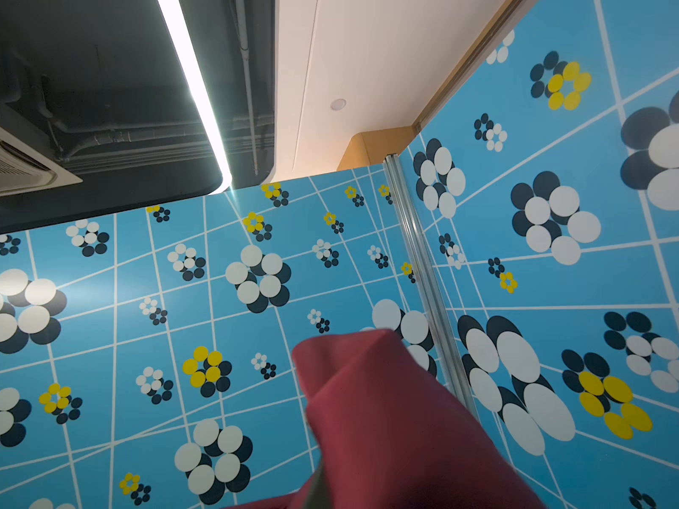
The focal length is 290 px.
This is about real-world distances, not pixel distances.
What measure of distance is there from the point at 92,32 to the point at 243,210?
2.63m

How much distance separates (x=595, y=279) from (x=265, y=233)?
2.001 ft

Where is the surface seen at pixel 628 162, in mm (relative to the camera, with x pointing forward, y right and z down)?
(320, 341, -103)

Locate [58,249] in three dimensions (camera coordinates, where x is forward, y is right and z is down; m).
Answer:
(0.594, -0.565, -0.011)

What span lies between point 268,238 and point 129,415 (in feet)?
1.38

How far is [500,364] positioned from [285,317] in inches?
18.45

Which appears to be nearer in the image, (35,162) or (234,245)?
(234,245)

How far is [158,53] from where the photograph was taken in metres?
2.43

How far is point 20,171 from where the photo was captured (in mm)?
2465

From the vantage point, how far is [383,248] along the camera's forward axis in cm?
73.8

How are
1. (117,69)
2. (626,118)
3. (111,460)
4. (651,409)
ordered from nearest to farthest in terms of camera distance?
(626,118) < (651,409) < (111,460) < (117,69)

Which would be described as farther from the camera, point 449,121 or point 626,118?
point 449,121

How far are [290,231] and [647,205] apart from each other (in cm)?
60.3

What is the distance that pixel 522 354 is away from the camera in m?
0.53

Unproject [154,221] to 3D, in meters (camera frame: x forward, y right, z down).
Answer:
(0.637, -0.404, -0.069)

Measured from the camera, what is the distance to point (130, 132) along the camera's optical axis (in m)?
2.62

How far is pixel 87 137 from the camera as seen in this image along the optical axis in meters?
2.58

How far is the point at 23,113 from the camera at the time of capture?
2.33m

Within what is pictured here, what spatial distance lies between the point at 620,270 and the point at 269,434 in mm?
664

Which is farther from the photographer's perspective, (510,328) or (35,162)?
(35,162)

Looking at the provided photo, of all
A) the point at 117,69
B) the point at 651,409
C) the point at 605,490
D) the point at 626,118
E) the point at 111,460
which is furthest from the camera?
the point at 117,69

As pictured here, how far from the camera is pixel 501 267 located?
1.738ft

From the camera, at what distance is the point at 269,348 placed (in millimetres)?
640
